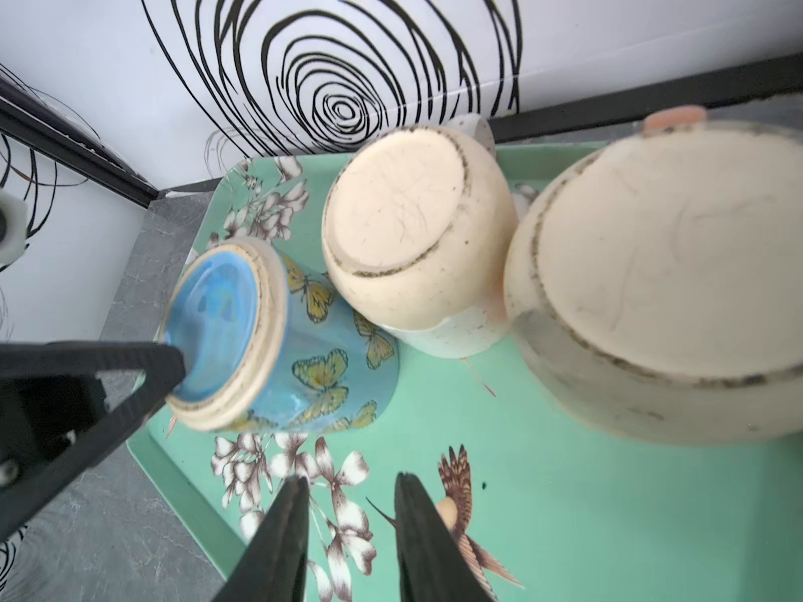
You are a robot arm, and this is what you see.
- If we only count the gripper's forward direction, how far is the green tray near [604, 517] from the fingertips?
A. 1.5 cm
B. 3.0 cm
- B
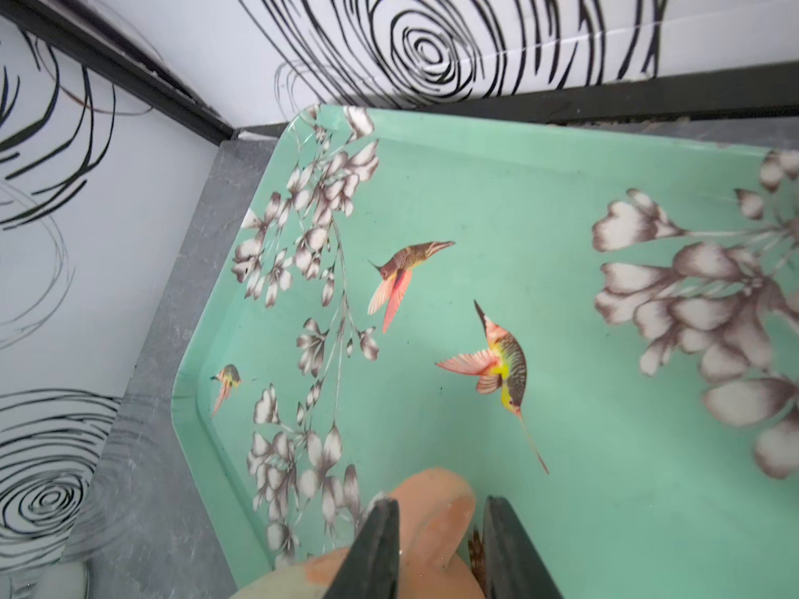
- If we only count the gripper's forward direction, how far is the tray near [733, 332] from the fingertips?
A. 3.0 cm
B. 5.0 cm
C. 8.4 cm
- B
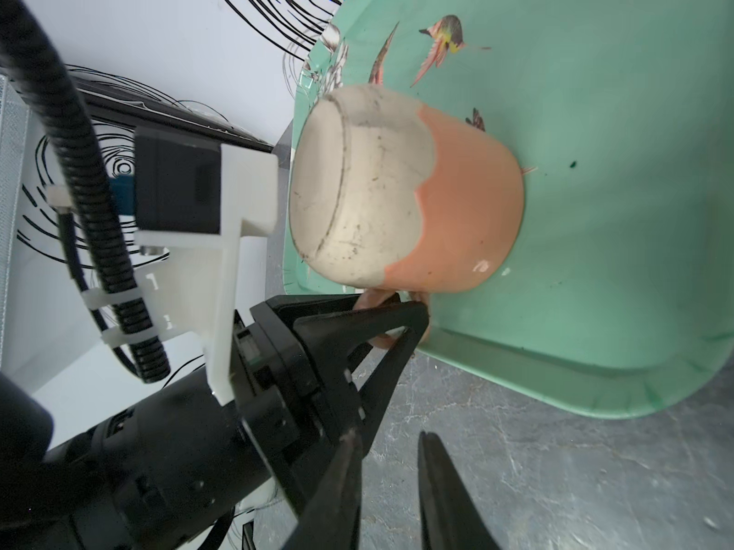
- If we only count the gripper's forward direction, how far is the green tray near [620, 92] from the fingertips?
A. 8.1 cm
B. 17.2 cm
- A
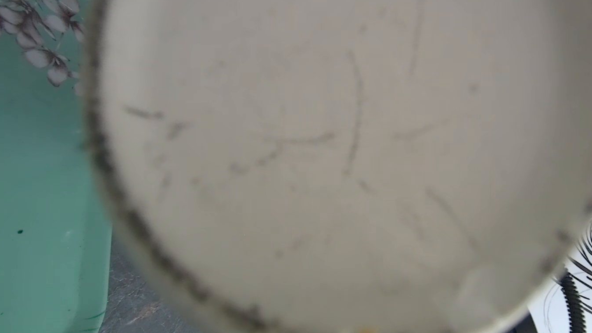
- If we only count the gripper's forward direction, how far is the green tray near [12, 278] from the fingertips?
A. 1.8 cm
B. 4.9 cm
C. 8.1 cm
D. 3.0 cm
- C
